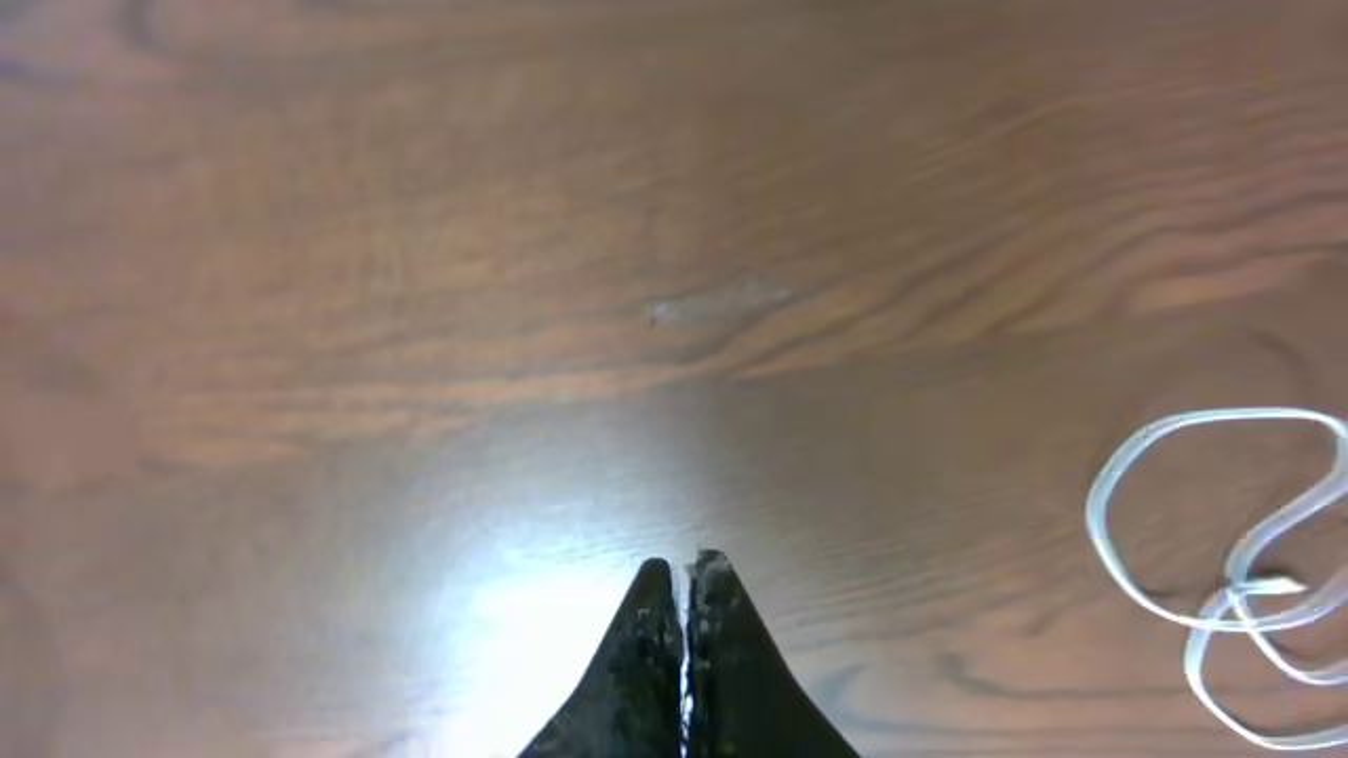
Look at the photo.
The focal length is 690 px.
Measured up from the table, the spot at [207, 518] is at 0 cm.
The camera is 39 cm above the table.
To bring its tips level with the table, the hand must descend 30 cm.
